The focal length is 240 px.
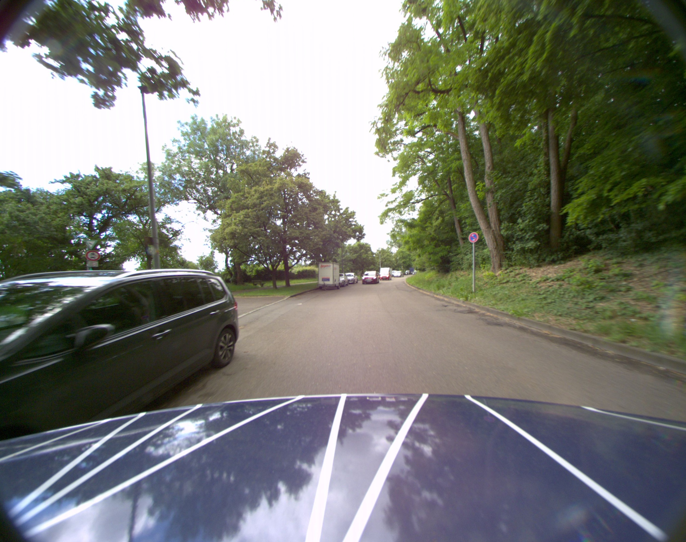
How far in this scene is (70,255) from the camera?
57.0 feet

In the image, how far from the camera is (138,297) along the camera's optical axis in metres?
2.66

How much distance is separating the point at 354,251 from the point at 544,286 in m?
40.6

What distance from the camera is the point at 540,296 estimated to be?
7.56 m

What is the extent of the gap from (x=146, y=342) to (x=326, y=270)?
1860cm

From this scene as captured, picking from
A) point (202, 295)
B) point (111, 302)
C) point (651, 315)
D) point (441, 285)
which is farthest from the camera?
point (441, 285)

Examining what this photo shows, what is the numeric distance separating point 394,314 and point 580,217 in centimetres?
564

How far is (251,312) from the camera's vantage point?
10131 mm

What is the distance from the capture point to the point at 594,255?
8.77 meters

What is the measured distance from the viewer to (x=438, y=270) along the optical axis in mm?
23702

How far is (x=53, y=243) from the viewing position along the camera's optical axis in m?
19.0

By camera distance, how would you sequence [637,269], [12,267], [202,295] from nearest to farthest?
1. [202,295]
2. [637,269]
3. [12,267]

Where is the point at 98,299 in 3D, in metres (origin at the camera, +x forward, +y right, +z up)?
(2.34, -2.38, -0.25)

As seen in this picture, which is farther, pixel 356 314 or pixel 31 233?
pixel 31 233

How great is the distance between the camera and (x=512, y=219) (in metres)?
12.3

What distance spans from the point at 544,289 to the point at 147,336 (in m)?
10.1

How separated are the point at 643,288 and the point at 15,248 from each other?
28.6 metres

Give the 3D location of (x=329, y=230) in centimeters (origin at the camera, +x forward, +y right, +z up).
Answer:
(2194, -134, 388)

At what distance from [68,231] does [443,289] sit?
25346 mm

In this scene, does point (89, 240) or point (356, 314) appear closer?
point (356, 314)

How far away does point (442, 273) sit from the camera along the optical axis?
2111 centimetres

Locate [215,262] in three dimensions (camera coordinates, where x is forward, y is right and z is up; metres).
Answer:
(37.74, -20.24, 1.76)

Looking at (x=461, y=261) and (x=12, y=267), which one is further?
(x=12, y=267)
